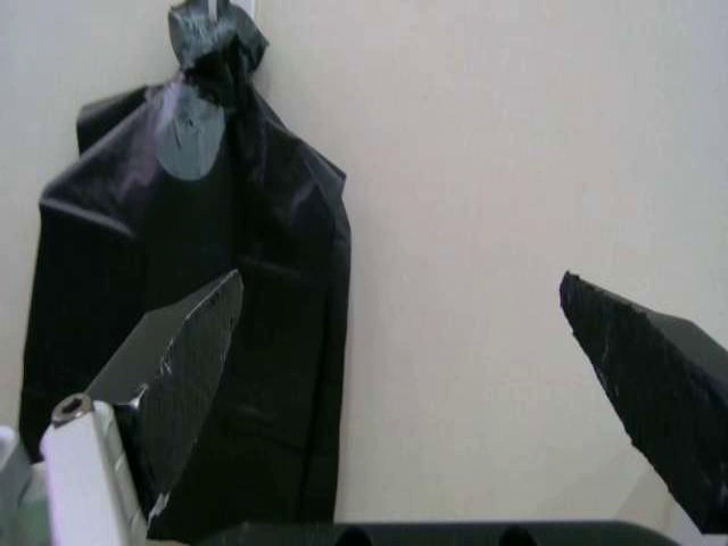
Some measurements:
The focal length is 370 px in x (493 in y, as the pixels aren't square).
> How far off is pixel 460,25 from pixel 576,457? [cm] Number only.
35.5
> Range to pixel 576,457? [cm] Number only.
39.5
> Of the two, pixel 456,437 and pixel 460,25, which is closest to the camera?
pixel 460,25
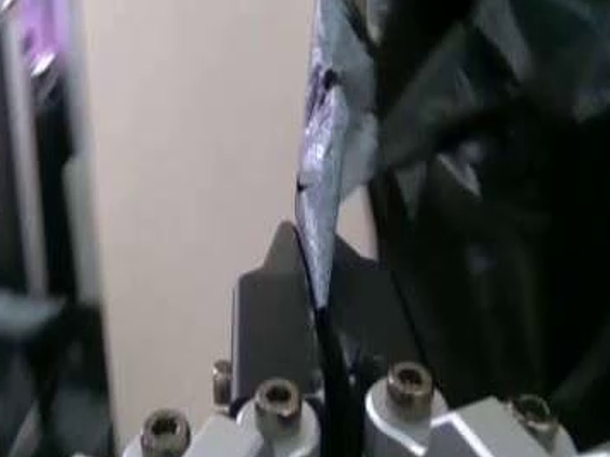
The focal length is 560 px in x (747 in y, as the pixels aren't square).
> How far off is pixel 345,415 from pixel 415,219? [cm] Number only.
24.7
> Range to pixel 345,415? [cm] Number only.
9.7
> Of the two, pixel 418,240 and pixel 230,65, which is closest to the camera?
pixel 418,240
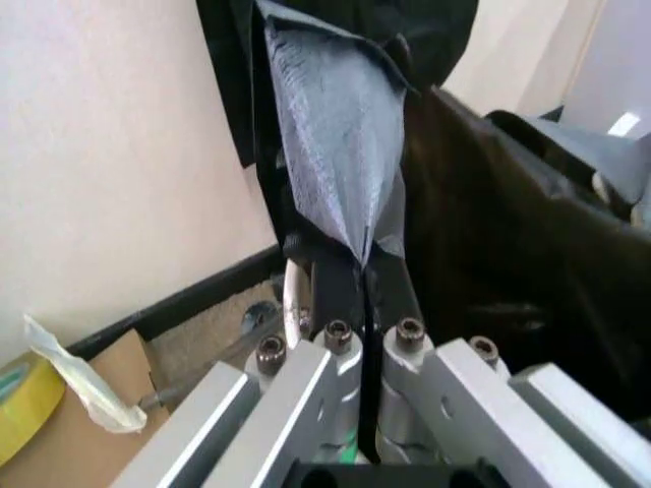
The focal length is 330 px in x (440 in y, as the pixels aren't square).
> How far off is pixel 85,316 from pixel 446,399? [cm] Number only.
53.9
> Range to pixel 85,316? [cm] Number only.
46.5
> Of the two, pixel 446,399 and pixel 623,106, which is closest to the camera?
pixel 446,399
